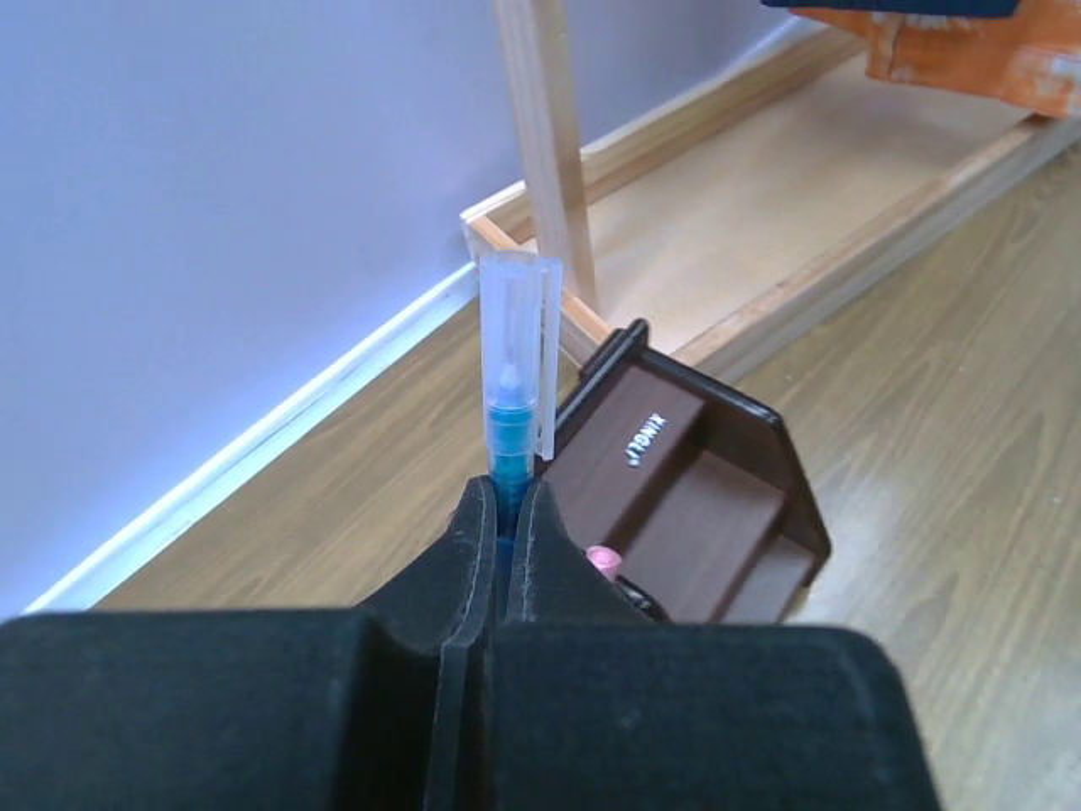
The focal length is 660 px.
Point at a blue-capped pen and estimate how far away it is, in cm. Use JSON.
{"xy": [519, 283], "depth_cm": 11.7}
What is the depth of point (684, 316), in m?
0.499
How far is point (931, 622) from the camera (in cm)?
35.5
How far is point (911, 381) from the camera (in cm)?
44.5
